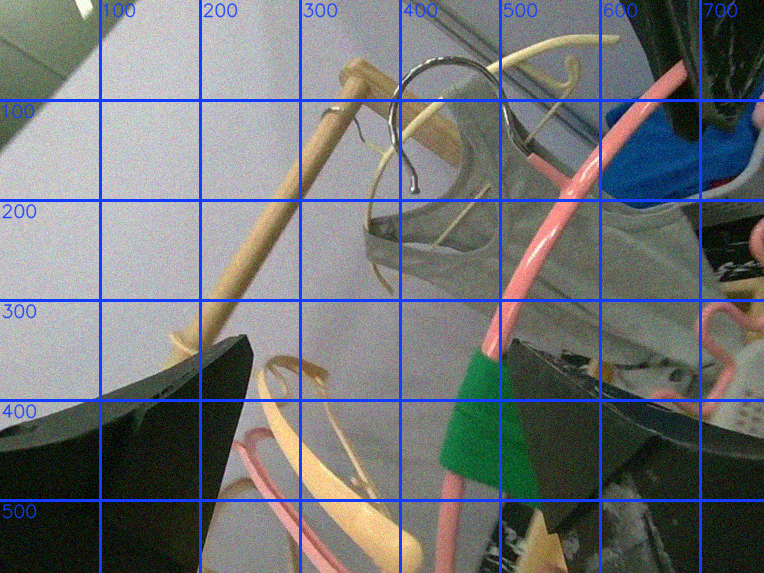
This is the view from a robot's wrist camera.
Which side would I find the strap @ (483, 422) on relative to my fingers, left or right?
right
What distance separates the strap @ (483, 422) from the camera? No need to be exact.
18 centimetres
